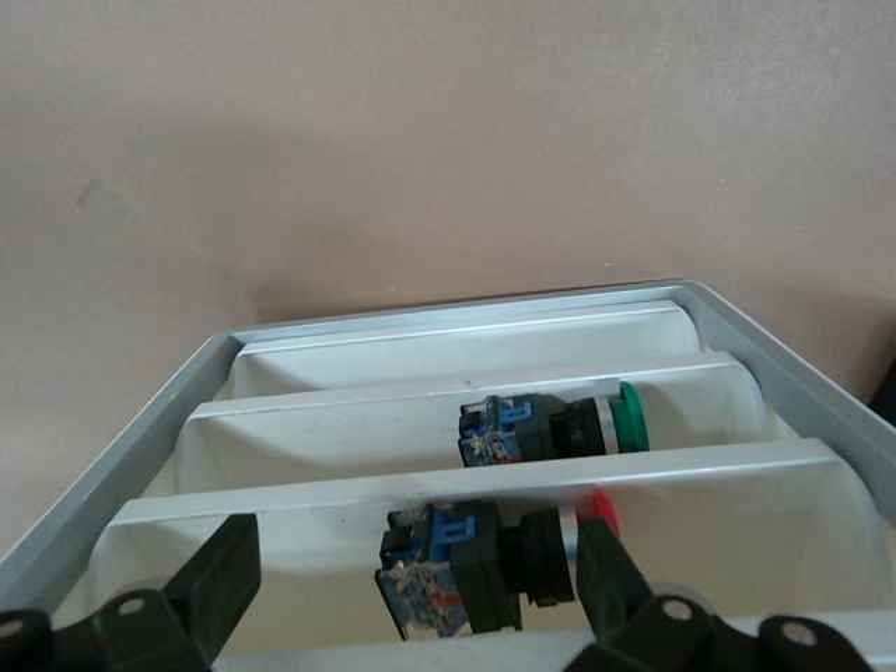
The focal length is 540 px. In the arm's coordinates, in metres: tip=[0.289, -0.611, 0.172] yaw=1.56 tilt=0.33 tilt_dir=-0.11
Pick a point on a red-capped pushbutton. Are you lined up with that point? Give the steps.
Red-capped pushbutton: at (483, 567)
Going straight down, the gripper lands at: (422, 512)
Offset right in the picture ≈ 0.019 m
Offset up in the picture ≈ -0.007 m
Picture right, in the arm's axes = (cos(yaw), sin(yaw)) = (cos(1.56), sin(1.56)) = (0.011, 1.000)
Picture up, in the arm's axes = (-sin(yaw), cos(yaw)) = (-1.000, 0.011)
Move = offset right × picture right + offset up × picture up = 0.019 × (0.011, 1.000) + (-0.007) × (-1.000, 0.011) = (0.007, 0.019) m
New position = tip + move = (0.289, -0.611) + (0.007, 0.019) = (0.296, -0.592) m
Distance to move = √(0.007² + 0.019²) = 0.02025 m
Lined up (within 0.02 m)? 0.02025 ≥ 0.02, so no
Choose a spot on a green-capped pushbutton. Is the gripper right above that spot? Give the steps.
Green-capped pushbutton: at (553, 427)
Going straight down, the gripper lands at: (422, 512)
Offset right in the picture ≈ 0.050 m
Offset up in the picture ≈ -0.003 m
Picture right, in the arm's axes = (cos(yaw), sin(yaw)) = (cos(1.56), sin(1.56)) = (0.011, 1.000)
Picture up, in the arm's axes = (-sin(yaw), cos(yaw)) = (-1.000, 0.011)
Move = offset right × picture right + offset up × picture up = 0.050 × (0.011, 1.000) + (-0.003) × (-1.000, 0.011) = (0.004, 0.050) m
New position = tip + move = (0.289, -0.611) + (0.004, 0.050) = (0.293, -0.561) m
Distance to move = √(0.004² + 0.050²) = 0.050 m
Lined up (within 0.02 m)? 0.050 ≥ 0.02, so no
